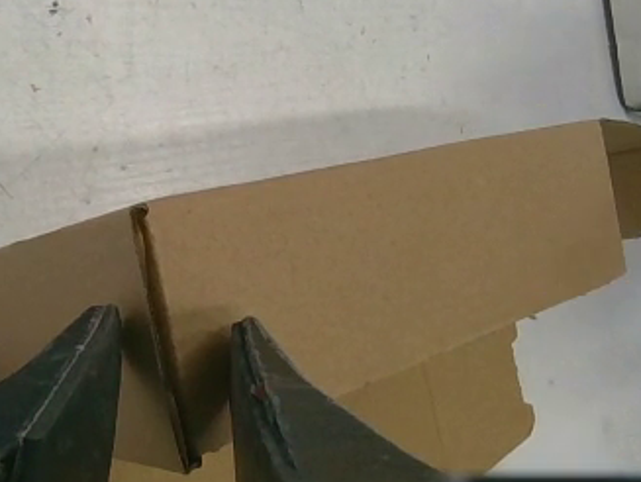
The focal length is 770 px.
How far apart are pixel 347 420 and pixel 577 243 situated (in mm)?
175

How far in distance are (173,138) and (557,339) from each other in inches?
9.28

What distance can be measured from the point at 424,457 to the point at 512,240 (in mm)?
128

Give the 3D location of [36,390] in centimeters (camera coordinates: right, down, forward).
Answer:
(-3.7, 2.0, 9.6)

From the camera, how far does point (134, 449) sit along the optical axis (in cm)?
15.5

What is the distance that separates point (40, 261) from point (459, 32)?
27.1cm

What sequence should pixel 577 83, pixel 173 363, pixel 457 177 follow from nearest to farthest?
pixel 173 363 → pixel 457 177 → pixel 577 83

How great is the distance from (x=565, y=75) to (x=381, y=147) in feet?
0.555

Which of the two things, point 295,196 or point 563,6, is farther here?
point 563,6

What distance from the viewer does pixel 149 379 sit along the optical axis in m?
0.147

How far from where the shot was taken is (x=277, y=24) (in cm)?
30.1

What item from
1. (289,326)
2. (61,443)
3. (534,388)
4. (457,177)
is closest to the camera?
(61,443)

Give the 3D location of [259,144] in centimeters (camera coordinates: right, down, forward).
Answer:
(-2.3, -3.6, 28.5)

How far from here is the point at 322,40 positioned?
0.317 metres

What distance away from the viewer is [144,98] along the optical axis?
0.827 ft

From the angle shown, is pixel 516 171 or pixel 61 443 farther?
pixel 516 171

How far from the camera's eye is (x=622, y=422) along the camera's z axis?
43.6cm

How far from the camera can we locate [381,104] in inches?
13.27

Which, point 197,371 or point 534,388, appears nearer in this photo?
point 197,371

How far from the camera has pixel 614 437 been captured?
0.428 m

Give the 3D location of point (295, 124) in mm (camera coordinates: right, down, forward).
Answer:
(-10, -45, 299)

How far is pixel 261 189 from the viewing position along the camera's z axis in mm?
165

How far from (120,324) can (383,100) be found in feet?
0.709
